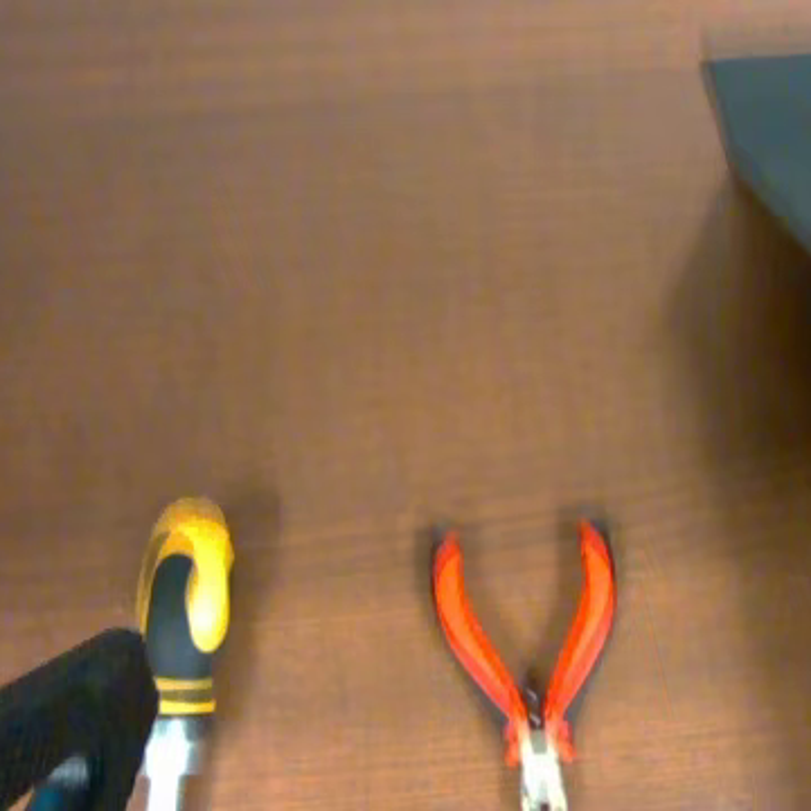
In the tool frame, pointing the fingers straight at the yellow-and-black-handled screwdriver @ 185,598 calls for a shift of 0.108m to the left and 0.096m down.
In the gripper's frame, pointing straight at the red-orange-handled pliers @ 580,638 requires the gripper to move down.
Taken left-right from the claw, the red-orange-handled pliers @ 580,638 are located 0.028m to the right.
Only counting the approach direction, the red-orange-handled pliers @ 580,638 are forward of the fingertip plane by 0.125m.
